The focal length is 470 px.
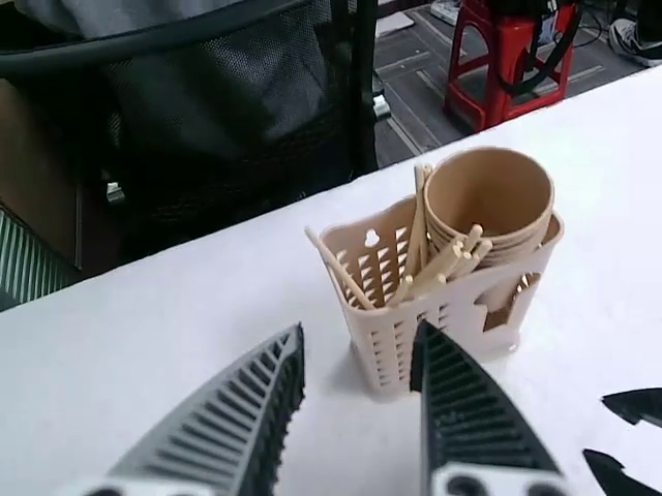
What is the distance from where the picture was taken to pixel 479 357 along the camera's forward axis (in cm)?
40.7

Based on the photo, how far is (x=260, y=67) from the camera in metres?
0.711

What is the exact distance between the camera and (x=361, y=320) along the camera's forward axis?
11.35 inches

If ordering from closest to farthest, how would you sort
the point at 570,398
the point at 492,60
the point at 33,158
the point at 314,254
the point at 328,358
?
the point at 570,398 → the point at 328,358 → the point at 314,254 → the point at 33,158 → the point at 492,60

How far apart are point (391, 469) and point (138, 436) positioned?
0.223m

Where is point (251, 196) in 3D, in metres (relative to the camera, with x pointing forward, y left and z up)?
(0.876, 0.151, 0.098)

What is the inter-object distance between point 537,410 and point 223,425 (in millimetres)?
352

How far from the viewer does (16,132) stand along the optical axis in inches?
45.24

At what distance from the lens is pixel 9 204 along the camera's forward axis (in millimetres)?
1021

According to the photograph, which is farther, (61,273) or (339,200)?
(61,273)

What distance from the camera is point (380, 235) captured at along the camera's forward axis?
0.338 metres

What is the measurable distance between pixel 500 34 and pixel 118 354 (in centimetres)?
134.0

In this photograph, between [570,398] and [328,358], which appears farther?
[328,358]

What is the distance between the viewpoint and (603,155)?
52.9 cm

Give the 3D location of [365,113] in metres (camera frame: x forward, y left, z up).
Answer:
(0.829, -0.059, 0.241)

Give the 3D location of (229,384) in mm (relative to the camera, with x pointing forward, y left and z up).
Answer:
(102, 22, -30)

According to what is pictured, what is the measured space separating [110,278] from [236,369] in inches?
19.16

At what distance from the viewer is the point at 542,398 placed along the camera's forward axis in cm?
38.0

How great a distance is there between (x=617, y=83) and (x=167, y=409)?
0.654 meters

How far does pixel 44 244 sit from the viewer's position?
1098 millimetres

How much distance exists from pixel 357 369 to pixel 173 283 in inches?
9.08

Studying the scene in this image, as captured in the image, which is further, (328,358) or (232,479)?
(328,358)

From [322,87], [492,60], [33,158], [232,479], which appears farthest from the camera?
[492,60]
